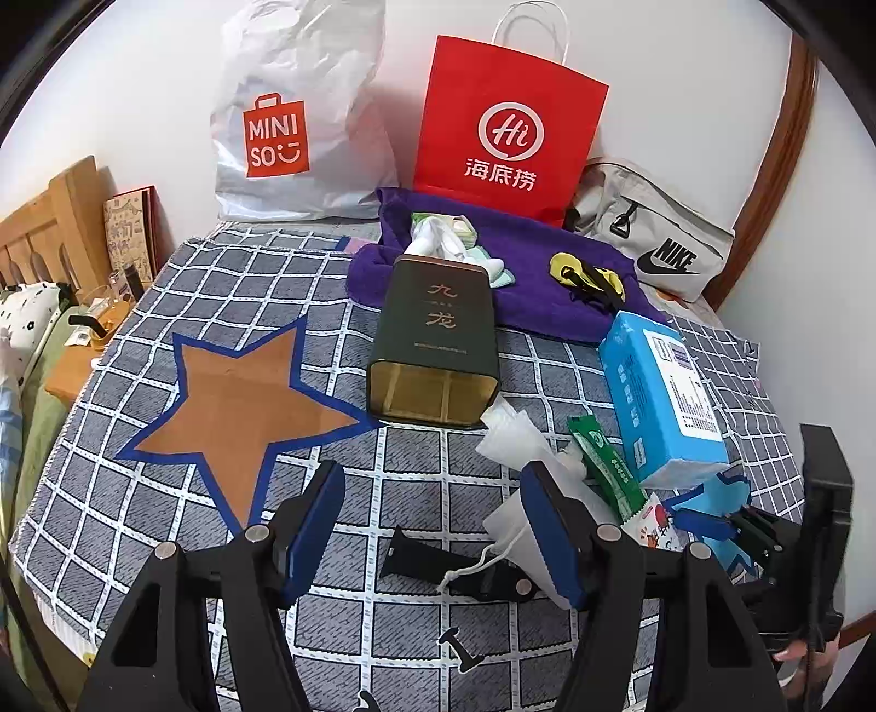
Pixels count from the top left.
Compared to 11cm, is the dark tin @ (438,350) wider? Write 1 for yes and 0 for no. 0
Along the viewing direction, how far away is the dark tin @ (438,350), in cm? 19.5cm
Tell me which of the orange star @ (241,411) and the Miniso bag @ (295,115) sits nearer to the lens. The orange star
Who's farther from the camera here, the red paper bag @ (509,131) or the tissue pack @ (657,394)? The red paper bag
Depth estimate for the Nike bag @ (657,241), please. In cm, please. 40.6cm
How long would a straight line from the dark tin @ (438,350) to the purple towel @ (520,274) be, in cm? 23.7cm
